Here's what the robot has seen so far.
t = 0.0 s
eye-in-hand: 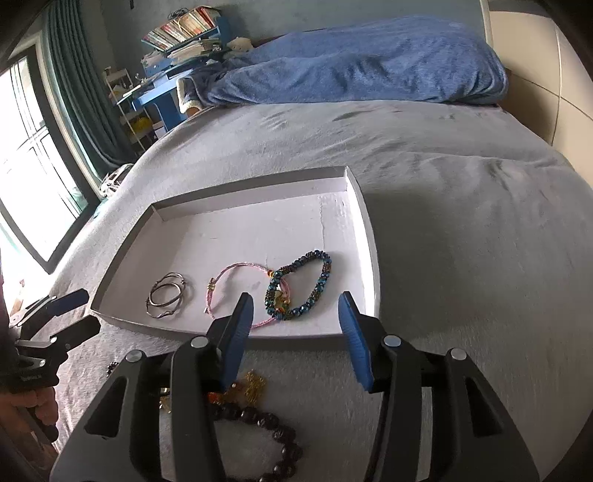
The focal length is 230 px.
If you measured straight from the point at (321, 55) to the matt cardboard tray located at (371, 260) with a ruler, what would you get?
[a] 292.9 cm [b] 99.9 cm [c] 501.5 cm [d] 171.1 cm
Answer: b
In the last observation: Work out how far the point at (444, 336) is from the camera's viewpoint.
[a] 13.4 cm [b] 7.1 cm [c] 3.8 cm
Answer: a
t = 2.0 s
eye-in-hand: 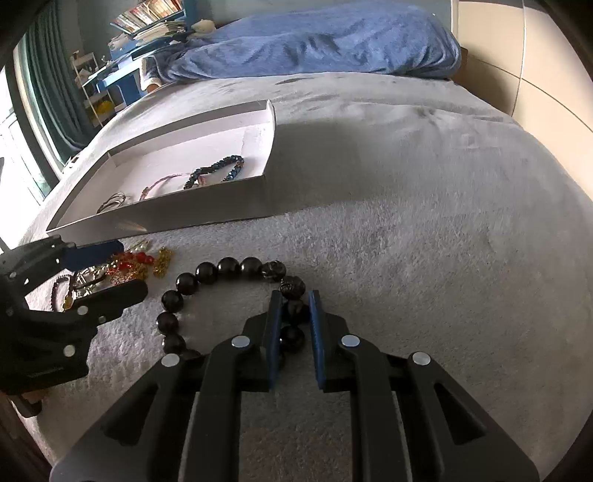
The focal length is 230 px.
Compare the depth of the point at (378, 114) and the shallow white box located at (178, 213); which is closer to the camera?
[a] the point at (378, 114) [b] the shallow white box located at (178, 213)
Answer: b
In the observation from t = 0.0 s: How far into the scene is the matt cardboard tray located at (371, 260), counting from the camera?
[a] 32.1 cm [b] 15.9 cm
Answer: b
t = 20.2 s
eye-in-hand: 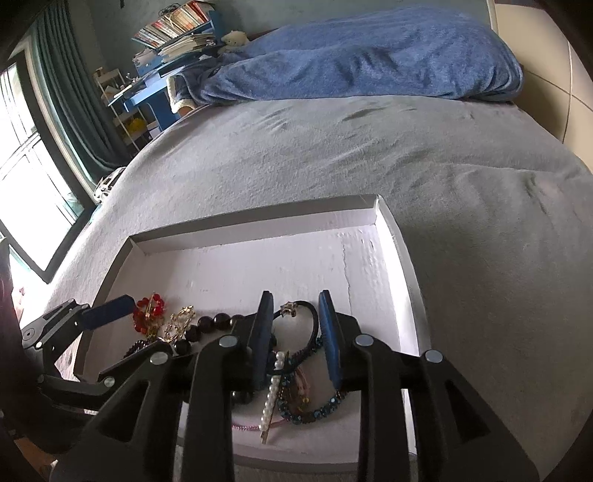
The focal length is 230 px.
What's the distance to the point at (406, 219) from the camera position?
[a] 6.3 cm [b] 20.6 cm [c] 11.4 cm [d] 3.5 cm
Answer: b
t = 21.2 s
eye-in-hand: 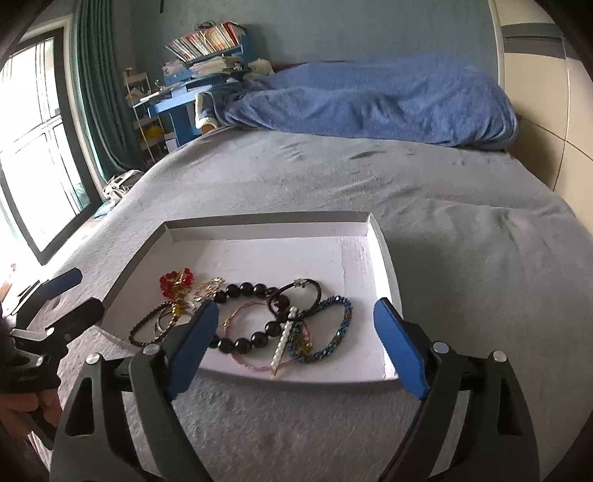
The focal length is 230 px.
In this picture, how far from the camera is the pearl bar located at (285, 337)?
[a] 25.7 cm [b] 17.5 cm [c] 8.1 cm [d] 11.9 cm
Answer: b
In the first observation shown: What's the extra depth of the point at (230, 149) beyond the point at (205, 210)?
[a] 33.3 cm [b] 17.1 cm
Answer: b
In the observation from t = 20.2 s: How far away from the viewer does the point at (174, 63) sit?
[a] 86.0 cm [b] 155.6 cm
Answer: a
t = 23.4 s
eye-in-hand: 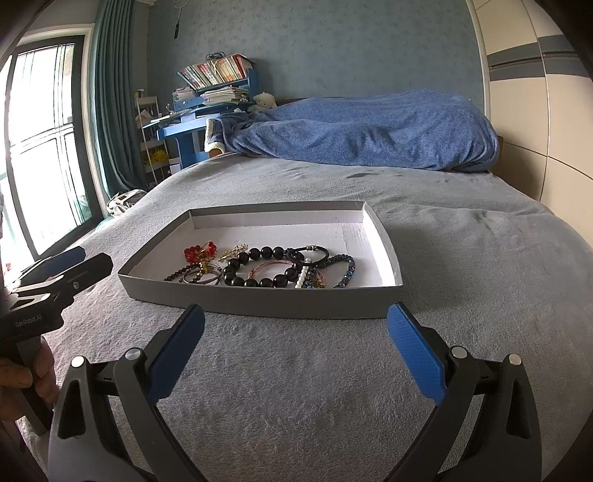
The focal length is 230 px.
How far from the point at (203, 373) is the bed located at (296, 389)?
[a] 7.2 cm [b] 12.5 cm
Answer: a
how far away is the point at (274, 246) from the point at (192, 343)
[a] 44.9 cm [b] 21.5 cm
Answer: b
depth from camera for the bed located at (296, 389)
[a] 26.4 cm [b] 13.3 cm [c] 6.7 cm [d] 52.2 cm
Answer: b
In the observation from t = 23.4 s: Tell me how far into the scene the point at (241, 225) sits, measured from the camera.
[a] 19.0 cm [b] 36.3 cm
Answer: b
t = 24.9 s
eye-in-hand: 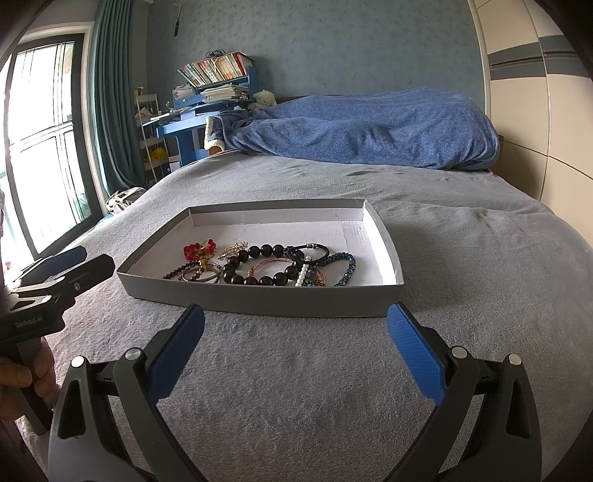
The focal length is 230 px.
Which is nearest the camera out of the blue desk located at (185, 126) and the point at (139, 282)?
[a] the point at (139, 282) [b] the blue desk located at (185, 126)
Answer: a
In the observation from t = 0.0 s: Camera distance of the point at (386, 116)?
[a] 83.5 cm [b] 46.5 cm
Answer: b
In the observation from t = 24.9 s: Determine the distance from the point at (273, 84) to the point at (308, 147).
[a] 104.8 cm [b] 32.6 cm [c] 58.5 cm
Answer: a
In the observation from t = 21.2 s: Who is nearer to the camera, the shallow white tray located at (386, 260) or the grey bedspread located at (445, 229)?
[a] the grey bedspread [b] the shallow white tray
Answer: b
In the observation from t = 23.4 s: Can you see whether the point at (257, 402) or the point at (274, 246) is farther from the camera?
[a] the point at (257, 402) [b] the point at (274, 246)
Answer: b
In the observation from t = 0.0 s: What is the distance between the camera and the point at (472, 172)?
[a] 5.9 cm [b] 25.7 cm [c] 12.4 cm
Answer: b
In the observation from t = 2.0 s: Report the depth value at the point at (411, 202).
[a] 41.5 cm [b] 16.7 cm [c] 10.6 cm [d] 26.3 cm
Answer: b
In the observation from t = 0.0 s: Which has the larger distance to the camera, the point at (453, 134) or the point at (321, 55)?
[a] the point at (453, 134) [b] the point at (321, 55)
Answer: b
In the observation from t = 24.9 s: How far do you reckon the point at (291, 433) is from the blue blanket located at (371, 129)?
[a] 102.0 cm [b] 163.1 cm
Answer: a
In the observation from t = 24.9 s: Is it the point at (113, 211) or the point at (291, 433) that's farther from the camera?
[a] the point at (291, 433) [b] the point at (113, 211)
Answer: b
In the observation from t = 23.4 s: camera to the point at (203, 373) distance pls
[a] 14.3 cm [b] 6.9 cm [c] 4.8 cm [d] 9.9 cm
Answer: a
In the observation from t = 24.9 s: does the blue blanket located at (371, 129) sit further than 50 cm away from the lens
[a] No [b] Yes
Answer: b
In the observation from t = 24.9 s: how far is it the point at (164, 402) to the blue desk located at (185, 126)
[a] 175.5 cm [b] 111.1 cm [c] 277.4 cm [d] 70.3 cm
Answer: a
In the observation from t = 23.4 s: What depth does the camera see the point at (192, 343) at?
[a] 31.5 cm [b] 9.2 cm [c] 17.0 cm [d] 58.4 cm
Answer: b
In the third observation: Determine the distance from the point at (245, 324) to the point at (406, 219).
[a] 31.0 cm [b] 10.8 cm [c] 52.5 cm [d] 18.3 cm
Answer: d
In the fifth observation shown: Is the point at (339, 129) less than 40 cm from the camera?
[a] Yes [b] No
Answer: b
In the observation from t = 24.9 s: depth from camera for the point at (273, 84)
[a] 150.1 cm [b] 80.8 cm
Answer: a
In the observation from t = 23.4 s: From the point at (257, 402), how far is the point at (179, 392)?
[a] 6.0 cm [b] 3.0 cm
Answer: a
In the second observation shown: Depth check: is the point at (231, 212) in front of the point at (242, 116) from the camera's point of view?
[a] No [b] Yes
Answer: b
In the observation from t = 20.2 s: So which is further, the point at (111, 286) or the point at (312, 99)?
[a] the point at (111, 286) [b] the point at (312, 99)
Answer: b
